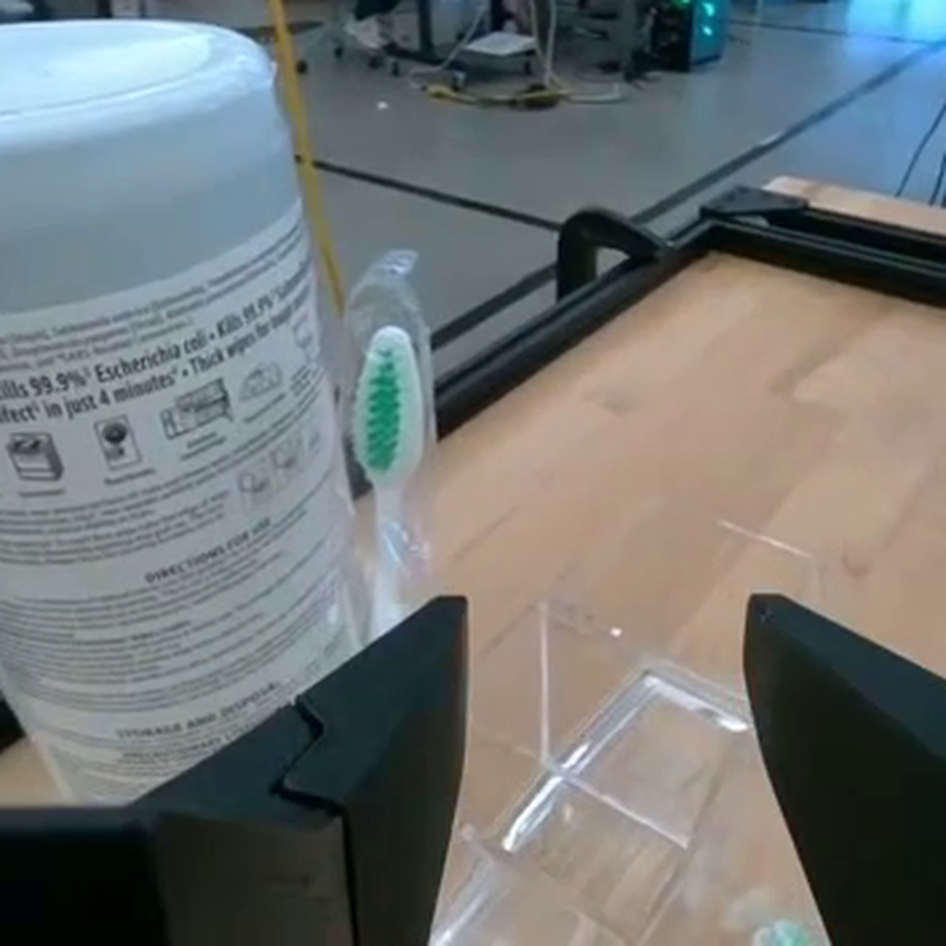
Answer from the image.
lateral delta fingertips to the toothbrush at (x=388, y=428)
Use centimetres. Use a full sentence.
The TCP must translate sideways to align with the toothbrush at (x=388, y=428), by 3.7 centimetres to the left.

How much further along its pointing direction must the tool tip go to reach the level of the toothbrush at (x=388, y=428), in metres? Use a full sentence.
Only counting the approach direction, the toothbrush at (x=388, y=428) is forward of the fingertip plane by 0.068 metres.

